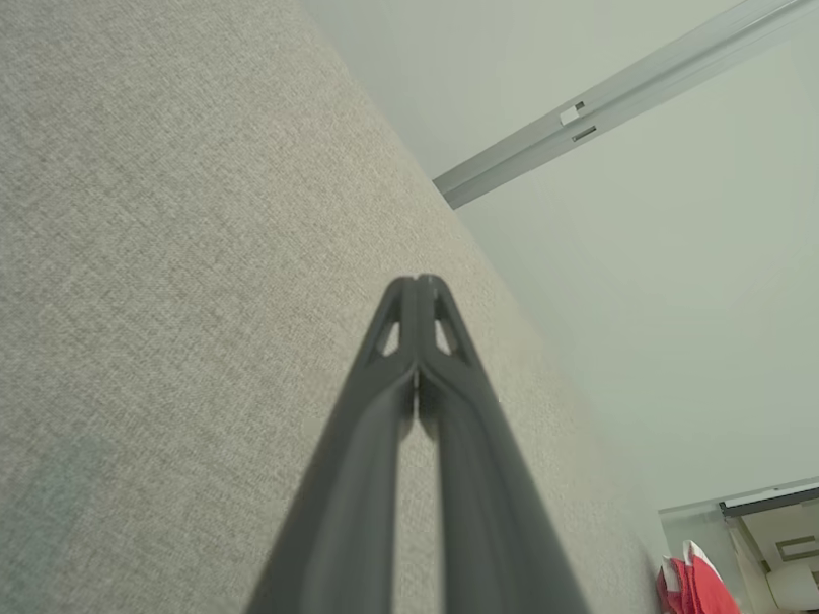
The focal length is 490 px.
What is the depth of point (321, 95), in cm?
32.7
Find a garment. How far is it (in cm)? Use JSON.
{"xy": [699, 604], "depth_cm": 43.3}
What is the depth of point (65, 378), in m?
0.140
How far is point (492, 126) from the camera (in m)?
0.716
